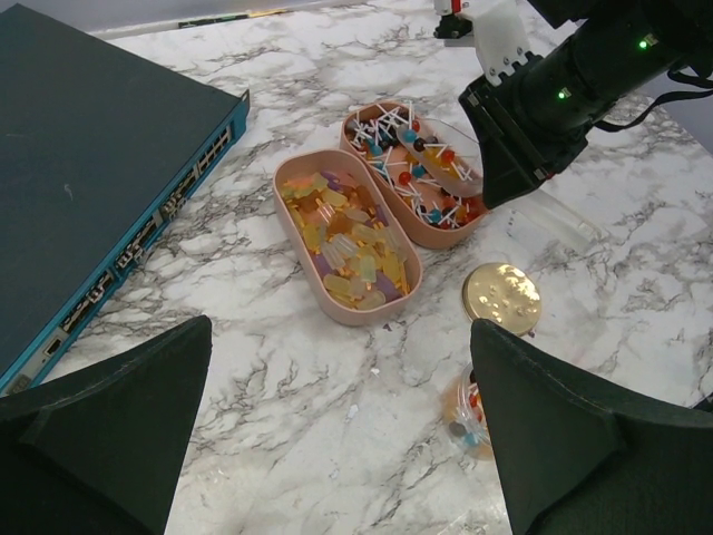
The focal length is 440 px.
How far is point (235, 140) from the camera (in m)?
0.505
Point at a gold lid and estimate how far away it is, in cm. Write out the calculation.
Position in the image: (501, 294)
Edge pixels: (464, 282), (541, 310)
Apparent size = √((541 − 464)² + (310 − 282)²) = 82 px
Actual size ≈ 8.5 cm
Distance = focal length × actual size / apparent size = 440 × 8.5 / 82 = 45.6 cm
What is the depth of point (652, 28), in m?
0.245
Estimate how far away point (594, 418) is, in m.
0.071
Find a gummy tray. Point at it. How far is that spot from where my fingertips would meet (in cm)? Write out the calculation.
Where the fingertips would meet: pixel (340, 328), depth ≈ 14.9 cm
Gummy tray: pixel (332, 161), depth ≈ 47.7 cm
Forward = object depth − fingertip depth = 47.7 − 14.9 = 32.8 cm
Right of the fingertips ≈ -2.3 cm
Down from the fingertips ≈ -14.1 cm
Total distance = √(forward² + right² + down²) = √(32.8² + (-2.3)² + (-14.1)²) = 35.8 cm
